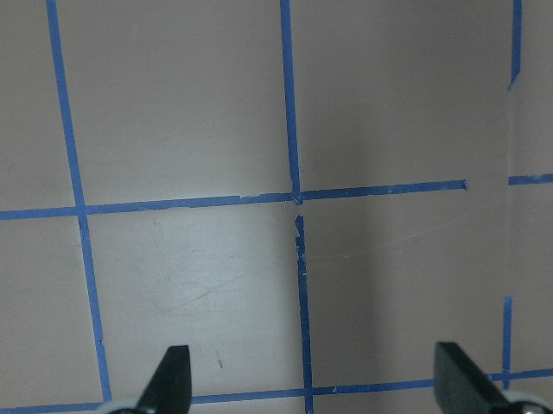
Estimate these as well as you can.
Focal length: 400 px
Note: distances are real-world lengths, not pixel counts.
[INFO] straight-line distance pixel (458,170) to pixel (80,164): 16.3 inches
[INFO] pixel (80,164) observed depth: 17.1 inches
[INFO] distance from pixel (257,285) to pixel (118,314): 6.5 inches
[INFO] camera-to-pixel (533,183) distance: 17.6 inches
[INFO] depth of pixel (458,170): 17.5 inches
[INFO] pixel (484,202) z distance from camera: 17.7 inches
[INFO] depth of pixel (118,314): 18.2 inches
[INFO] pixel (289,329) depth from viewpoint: 18.5 inches
